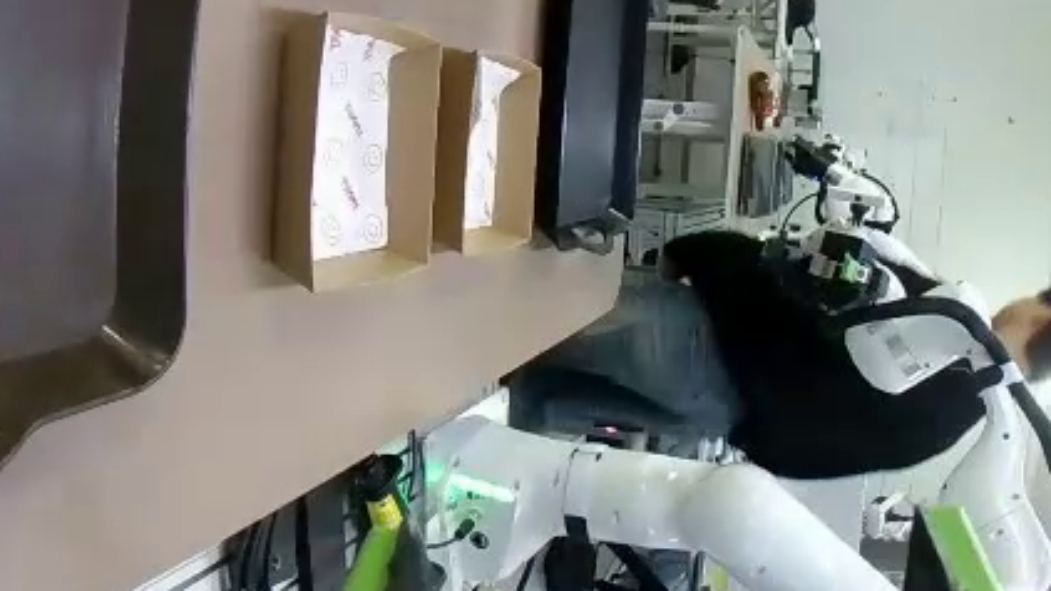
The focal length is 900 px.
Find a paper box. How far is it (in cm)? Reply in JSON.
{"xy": [341, 152], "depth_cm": 50.0}
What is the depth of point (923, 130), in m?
4.769
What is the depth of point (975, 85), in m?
4.689
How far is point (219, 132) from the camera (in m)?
0.393
